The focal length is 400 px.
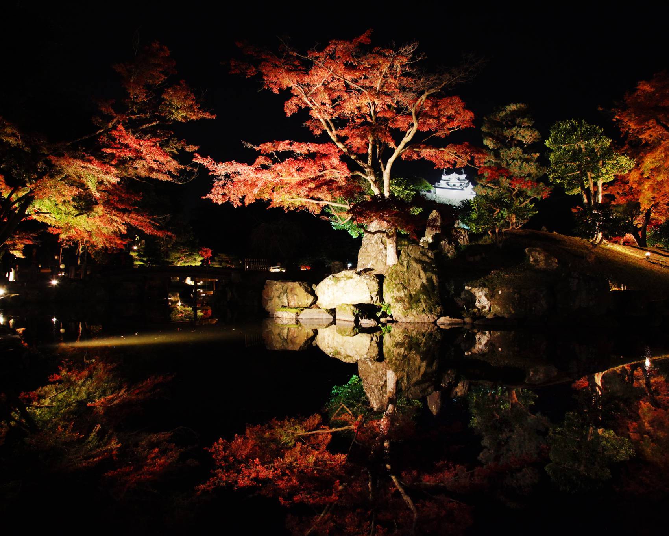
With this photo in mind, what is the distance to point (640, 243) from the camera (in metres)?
23.3

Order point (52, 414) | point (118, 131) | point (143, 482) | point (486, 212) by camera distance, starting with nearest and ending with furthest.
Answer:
point (143, 482), point (52, 414), point (118, 131), point (486, 212)

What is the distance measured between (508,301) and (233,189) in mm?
11173

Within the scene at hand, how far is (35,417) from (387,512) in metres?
4.68

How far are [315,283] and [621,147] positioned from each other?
742 inches

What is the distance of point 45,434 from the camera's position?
4.54 m

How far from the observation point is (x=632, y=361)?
28.4 ft

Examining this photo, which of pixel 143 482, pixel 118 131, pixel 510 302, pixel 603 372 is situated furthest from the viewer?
pixel 510 302

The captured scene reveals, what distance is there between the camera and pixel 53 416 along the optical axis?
5133 millimetres

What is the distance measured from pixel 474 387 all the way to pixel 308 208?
1124 centimetres

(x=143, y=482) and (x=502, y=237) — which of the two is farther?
(x=502, y=237)

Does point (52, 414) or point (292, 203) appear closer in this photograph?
point (52, 414)

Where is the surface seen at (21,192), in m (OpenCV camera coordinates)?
(-8.85, -2.12, 11.34)

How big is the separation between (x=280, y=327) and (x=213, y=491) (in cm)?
1184

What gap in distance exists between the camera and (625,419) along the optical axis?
5.08 metres

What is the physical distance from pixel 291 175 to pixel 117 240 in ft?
22.5

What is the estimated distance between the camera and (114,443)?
4.30 metres

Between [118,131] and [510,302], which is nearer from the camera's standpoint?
[118,131]

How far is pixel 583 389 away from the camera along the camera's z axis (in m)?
6.44

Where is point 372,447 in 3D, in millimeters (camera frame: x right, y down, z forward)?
(412, 1943, 4352)

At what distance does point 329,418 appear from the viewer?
5223mm

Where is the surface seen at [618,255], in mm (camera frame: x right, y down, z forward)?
(14658, -639, 20656)

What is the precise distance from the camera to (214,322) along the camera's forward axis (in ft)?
55.2
